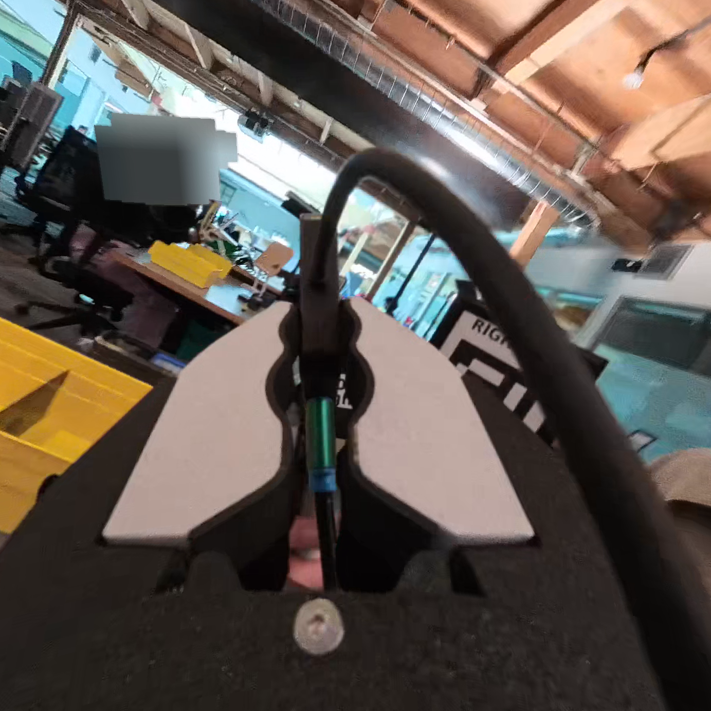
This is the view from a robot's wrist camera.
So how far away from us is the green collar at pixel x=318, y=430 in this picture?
Roughly 127 mm.
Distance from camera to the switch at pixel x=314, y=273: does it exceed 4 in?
Yep.
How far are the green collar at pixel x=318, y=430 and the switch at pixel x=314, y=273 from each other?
Roughly 48 mm.
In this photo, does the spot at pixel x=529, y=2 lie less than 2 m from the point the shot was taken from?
Nope.
